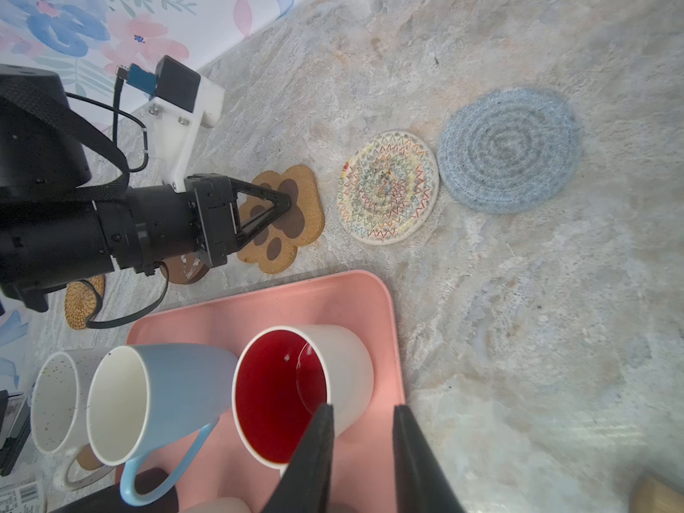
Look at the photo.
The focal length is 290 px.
**Question:** Is the red-lined mug near [305, 366] left or right of the gripper, and by how much? No need to be exact.
**Answer:** Left: 6cm

**Question:** Is the red-inside cup near [277, 390] left or right of the gripper, and by how much? No need to be exact.
**Answer:** Left: 8cm

**Question:** What's the distance to the red-lined mug near [305, 366] from the camera position? No need to be exact.
**Answer:** 27cm

**Question:** remaining gripper advance to the red-inside cup near [277, 390]? No need to be exact.
**Answer:** 11cm

